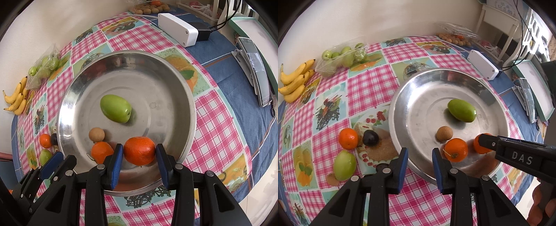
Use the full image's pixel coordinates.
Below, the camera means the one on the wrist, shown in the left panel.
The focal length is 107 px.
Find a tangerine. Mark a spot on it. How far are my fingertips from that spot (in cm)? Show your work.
Where the fingertips would meet: at (139, 148), depth: about 12.9 cm
Tangerine: at (139, 151), depth: about 11.2 cm
Ahead = object depth - fingertip depth = 11.2 - 12.9 = -1.7 cm
Right of the fingertips: about 0.0 cm
Down from the fingertips: about -0.2 cm
Straight-line distance = sqrt(ahead^2 + right^2 + down^2) = sqrt((-1.7)^2 + 0.0^2 + (-0.2)^2) = 1.7 cm
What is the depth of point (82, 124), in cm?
18.7
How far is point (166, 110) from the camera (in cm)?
15.9
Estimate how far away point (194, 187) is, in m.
0.063
